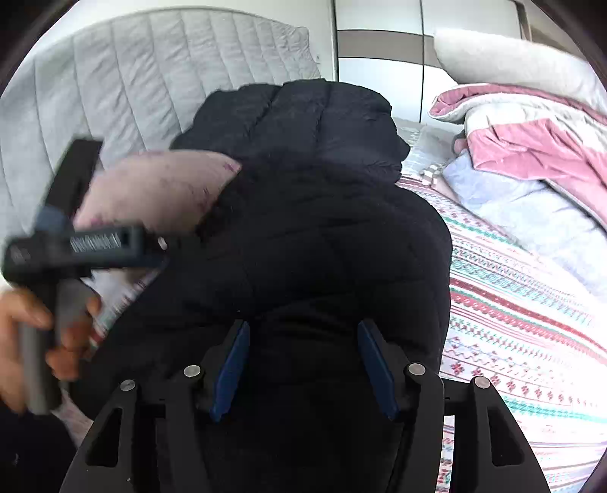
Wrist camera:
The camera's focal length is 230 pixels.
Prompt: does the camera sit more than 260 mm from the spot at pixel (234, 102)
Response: yes

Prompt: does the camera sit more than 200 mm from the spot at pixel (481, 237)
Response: yes

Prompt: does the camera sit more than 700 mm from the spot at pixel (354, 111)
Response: no

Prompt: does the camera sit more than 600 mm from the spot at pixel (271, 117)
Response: no

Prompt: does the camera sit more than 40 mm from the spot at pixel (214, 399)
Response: yes

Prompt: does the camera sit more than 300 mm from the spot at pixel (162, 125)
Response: yes

